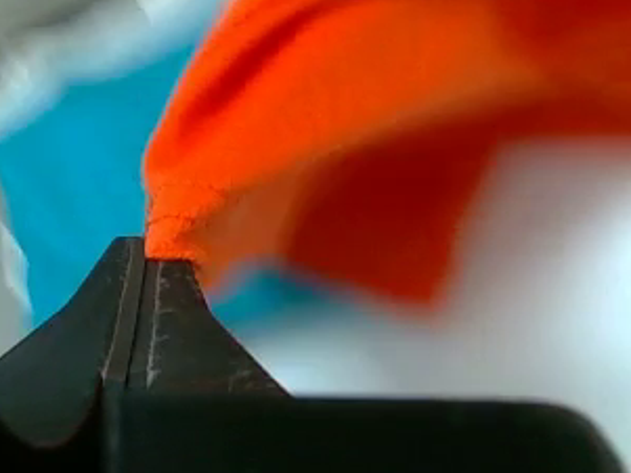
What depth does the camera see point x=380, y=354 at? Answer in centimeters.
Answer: Approx. 48.4 centimeters
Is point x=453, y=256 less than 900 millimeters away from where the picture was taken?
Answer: Yep
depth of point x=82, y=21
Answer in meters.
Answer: Approx. 0.599 meters
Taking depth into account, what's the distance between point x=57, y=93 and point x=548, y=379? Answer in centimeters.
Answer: Approx. 37.2 centimeters
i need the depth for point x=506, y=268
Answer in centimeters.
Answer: Approx. 47.5 centimeters
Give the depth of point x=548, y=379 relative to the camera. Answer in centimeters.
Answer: Approx. 45.6 centimeters
